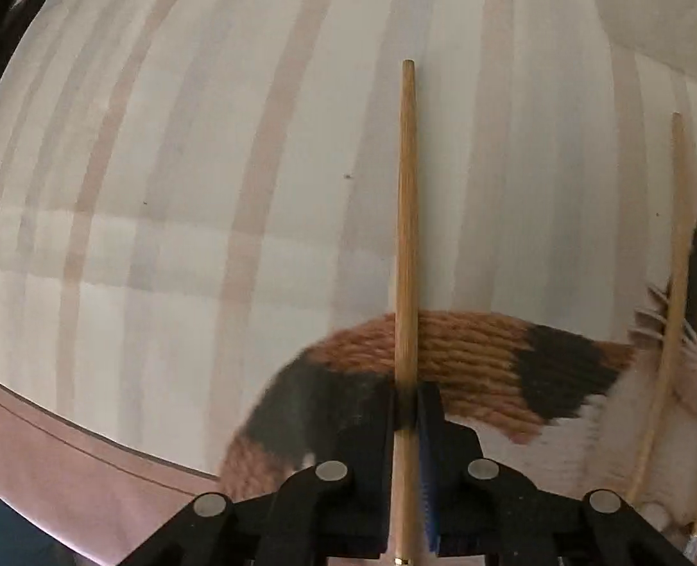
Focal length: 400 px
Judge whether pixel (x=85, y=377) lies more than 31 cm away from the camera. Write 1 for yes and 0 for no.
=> 0
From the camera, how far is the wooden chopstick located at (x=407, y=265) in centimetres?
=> Roughly 12.9 cm.
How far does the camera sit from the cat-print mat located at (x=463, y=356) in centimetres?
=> The cat-print mat located at (x=463, y=356) sits about 12.7 cm away.
